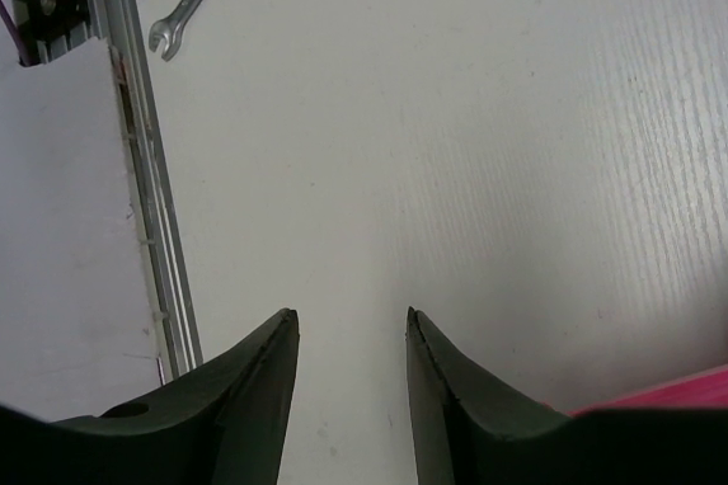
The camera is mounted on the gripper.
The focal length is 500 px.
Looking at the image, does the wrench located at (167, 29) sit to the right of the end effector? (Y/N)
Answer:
N
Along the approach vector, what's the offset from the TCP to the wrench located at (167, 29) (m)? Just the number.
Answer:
0.321
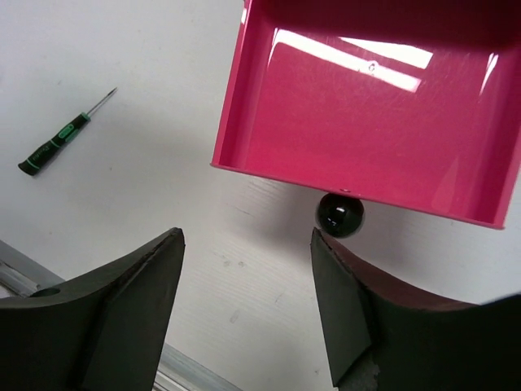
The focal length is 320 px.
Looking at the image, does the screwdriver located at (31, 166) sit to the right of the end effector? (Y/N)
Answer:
N
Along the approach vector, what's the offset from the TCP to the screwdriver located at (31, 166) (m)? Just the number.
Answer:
0.184
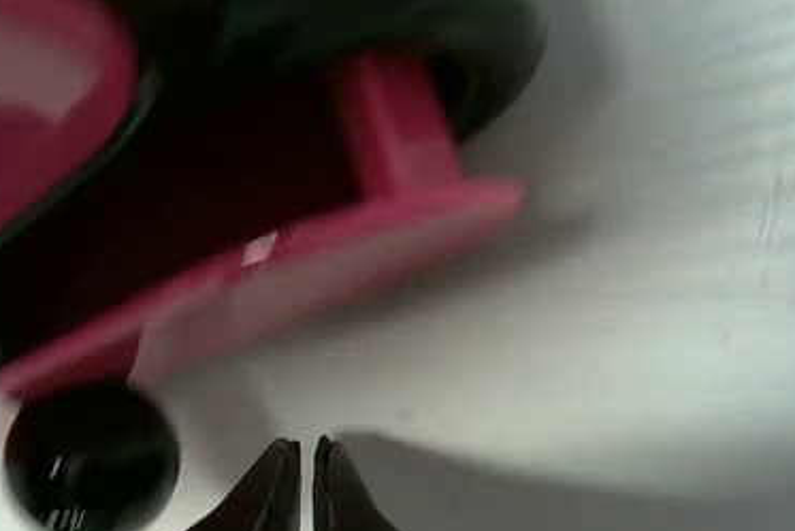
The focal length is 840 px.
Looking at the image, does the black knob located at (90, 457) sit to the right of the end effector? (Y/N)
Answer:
N
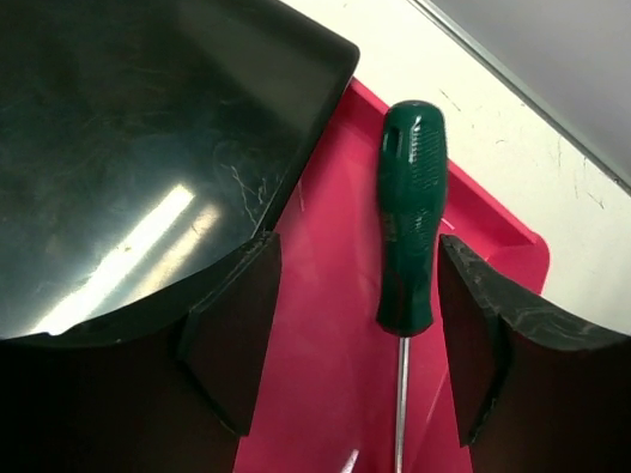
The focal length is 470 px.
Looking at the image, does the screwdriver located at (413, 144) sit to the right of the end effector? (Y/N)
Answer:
Y
